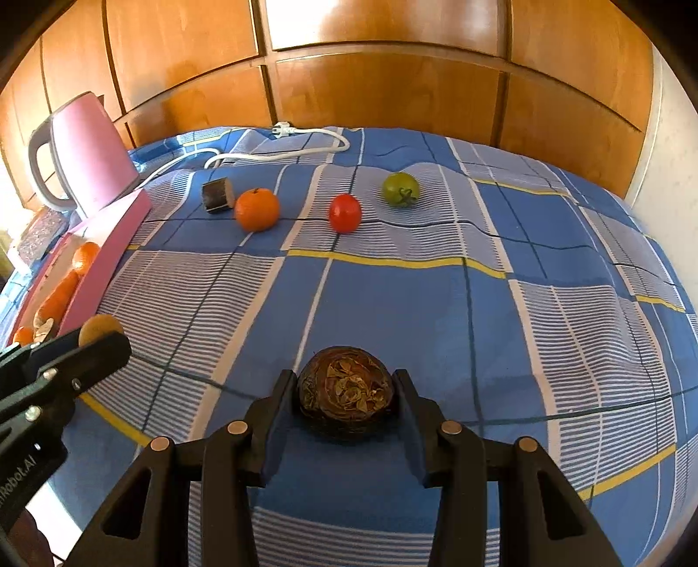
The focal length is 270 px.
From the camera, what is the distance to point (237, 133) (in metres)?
0.36

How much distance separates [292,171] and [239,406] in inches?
9.24

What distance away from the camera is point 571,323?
5.24 inches

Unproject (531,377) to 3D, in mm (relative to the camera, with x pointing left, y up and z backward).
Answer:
(-101, -39, -114)

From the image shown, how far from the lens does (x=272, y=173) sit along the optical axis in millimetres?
256

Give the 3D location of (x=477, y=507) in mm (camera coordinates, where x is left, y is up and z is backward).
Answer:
(-31, -47, -43)

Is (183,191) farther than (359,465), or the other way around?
(183,191)

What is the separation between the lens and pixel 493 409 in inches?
4.20

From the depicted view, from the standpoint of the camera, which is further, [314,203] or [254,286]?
[314,203]

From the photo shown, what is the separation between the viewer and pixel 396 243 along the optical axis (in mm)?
190

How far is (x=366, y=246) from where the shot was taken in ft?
0.62

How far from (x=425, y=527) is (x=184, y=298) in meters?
0.20

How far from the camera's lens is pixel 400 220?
0.21 metres

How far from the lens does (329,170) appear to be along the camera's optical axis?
0.25 metres

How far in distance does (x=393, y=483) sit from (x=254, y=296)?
0.13 meters

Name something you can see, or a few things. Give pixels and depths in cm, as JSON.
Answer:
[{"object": "dark cut cylinder", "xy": [216, 195], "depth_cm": 22.1}, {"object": "red tomato", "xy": [345, 213], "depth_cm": 18.8}, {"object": "green tomato", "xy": [401, 189], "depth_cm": 20.4}, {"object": "dark brown wrinkled fruit", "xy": [347, 399], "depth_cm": 9.7}]

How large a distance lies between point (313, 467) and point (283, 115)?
0.49 m

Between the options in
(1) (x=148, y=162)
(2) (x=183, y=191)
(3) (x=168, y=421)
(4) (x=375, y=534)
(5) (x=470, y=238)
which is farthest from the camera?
(1) (x=148, y=162)
